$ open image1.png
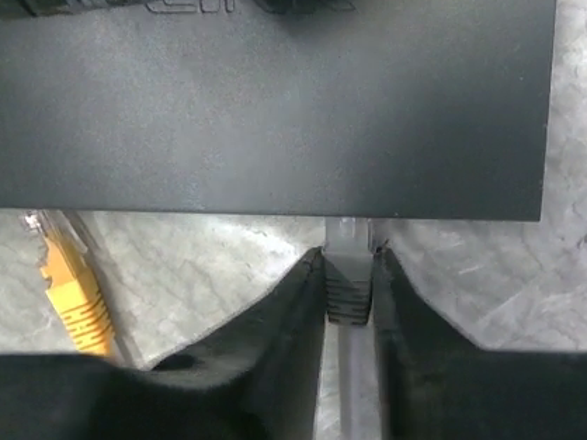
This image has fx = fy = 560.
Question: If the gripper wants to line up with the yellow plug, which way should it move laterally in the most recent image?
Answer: left

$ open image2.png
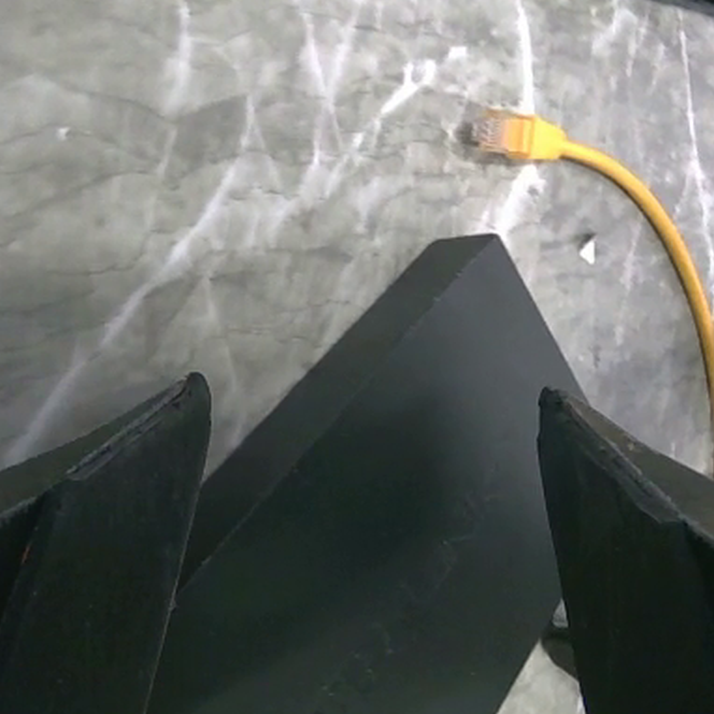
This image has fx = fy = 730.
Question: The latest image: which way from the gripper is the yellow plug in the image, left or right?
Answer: right

